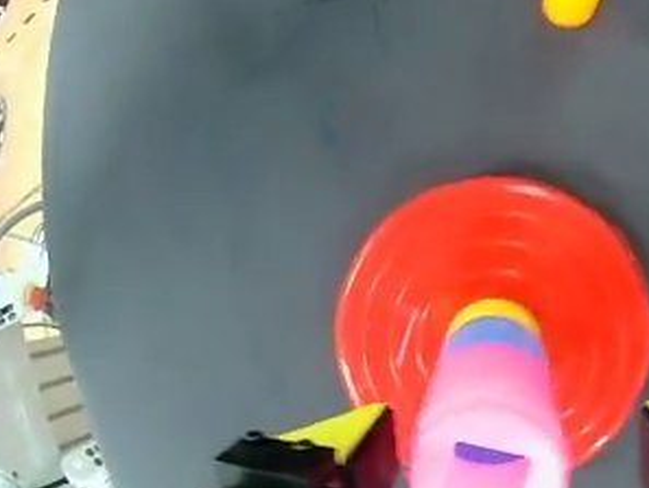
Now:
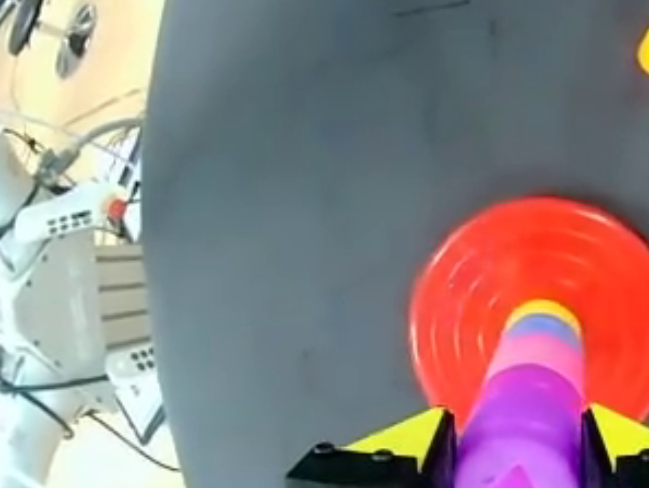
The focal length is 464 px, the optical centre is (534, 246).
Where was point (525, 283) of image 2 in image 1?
[460, 281]
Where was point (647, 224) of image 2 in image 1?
[589, 186]
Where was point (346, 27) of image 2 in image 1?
[226, 42]
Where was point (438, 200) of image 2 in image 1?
[348, 207]
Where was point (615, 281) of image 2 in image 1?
[565, 256]
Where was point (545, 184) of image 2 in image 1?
[464, 165]
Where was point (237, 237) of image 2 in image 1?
[152, 296]
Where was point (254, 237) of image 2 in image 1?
[168, 292]
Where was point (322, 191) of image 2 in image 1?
[226, 225]
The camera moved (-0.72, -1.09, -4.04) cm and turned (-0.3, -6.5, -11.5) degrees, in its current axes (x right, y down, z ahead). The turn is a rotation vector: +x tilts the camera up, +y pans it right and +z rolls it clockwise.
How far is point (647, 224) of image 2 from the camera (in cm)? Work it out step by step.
Match in image 1: (589, 186)
Lens distortion: small
Without the rotation = (589, 186) rotated by (0.3, 6.5, 11.5) degrees = (655, 200)
Shift in y = 200 − 224 = -24 px
Pixels from centre = 200 − 246 = -46 px
Depth = (focal length × move down − pixels from centre × move ahead) / shift = (464 × (-1.09) − (-46) × (-4.04)) / (-24) = (-505.76 − 185.84) / (-24) = -691.6 / (-24) = 28.8 cm
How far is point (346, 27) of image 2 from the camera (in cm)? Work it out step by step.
Match in image 1: (226, 42)
Lens distortion: too large to triangulate
Depth ≈ 30.1 cm
